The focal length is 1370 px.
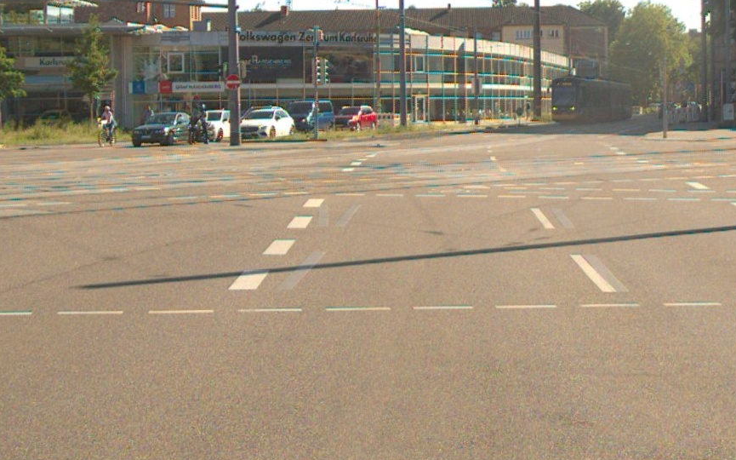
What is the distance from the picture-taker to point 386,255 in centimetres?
1486

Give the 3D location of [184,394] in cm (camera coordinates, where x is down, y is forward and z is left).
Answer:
(85, 763, 100)

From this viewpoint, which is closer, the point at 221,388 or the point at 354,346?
the point at 221,388

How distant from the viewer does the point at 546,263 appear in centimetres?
1417

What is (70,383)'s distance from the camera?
8.04 metres

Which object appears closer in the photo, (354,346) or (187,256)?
(354,346)

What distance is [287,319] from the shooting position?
10.6m

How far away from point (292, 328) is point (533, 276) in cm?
377

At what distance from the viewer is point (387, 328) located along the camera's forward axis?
9982 millimetres

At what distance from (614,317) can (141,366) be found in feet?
12.7

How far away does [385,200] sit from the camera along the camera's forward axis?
2220cm

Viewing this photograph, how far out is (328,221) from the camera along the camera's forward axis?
18.9 meters

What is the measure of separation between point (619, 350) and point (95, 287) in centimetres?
533

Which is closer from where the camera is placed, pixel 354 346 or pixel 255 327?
pixel 354 346

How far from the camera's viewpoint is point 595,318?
10.5 metres

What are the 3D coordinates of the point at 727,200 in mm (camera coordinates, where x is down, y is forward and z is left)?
(-448, 22088, -5836)

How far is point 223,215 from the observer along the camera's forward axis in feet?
64.1

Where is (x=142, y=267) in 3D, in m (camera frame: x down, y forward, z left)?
(0.34, 14.01, 2.26)

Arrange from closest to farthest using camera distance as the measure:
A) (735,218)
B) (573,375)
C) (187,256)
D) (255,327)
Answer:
1. (573,375)
2. (255,327)
3. (187,256)
4. (735,218)

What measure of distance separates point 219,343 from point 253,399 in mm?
1924

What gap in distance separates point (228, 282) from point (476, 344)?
410 cm

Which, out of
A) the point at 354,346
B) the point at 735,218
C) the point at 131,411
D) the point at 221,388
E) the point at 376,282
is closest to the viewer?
the point at 131,411

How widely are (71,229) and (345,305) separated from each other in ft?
24.9
